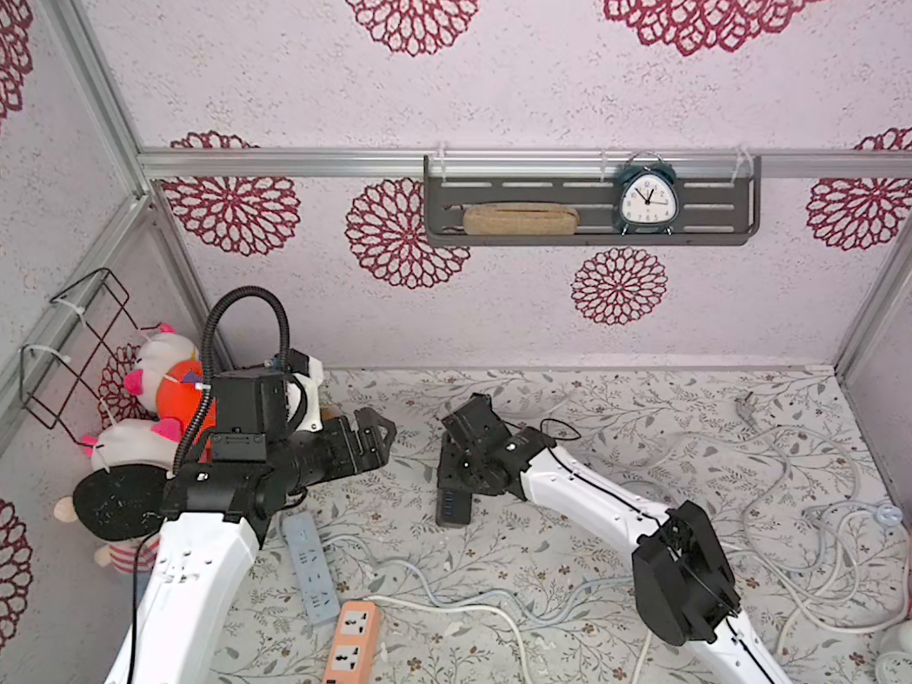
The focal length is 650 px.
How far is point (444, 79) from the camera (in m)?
0.873
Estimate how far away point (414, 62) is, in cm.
85.7
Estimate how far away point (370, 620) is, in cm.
88.6
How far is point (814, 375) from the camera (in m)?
1.246
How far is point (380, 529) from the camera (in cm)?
101.9
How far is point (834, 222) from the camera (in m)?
1.052
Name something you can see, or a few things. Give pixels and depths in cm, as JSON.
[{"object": "black wire basket", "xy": [89, 331], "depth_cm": 81.2}, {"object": "tan pouch on shelf", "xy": [483, 218], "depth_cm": 90.1}, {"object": "teal alarm clock", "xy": [647, 197], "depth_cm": 91.5}]
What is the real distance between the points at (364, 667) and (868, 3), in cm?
105.9
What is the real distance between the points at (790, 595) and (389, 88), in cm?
91.3
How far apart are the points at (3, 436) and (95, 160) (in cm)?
43.1
